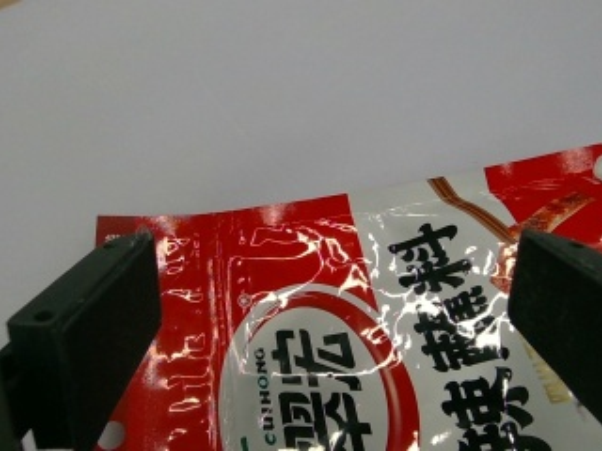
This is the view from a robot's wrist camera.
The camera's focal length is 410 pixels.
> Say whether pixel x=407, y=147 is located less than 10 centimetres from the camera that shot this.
No
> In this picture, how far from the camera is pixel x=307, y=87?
23 centimetres
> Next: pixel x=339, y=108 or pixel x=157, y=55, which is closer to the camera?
Pixel x=339, y=108
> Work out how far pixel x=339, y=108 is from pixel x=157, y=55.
13 centimetres
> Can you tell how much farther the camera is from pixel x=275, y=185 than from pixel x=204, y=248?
3 centimetres
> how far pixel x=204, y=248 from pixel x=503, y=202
12 centimetres
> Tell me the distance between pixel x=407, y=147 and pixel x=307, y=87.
7 centimetres
